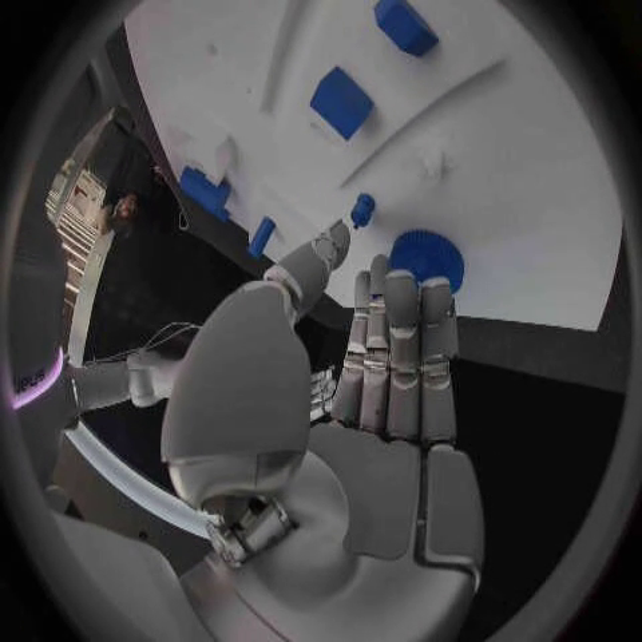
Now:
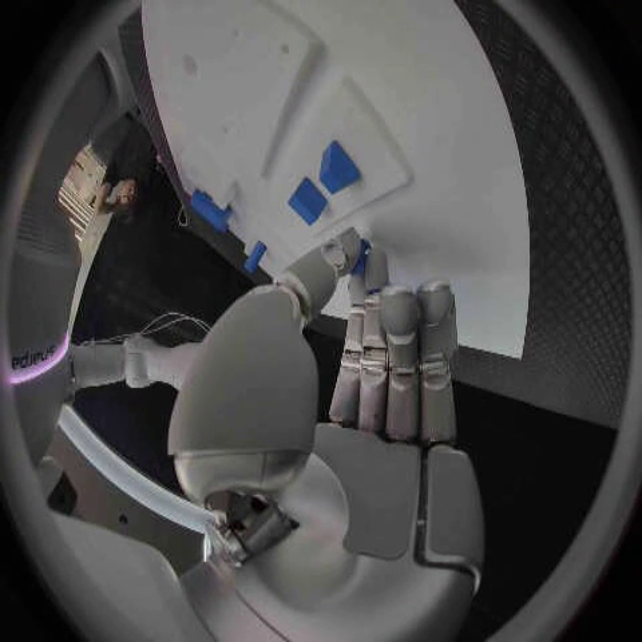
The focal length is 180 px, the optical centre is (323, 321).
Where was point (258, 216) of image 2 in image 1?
[262, 181]
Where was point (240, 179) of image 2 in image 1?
[235, 133]
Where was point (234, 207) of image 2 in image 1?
[232, 181]
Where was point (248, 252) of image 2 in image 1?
[252, 238]
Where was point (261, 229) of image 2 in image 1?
[267, 200]
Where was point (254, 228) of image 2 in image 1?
[258, 201]
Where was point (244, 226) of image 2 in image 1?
[245, 207]
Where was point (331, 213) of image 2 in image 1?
[375, 134]
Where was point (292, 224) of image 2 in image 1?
[309, 177]
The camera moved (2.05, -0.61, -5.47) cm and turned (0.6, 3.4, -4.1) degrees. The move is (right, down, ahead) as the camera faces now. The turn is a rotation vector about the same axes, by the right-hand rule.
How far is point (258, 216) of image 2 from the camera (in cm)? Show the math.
Match in image 1: (262, 181)
Lens distortion: too large to triangulate
Depth by eye ~ 20.0 cm
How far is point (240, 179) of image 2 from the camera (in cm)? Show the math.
Match in image 1: (235, 133)
Lens distortion: too large to triangulate
Depth by eye ~ 15.5 cm
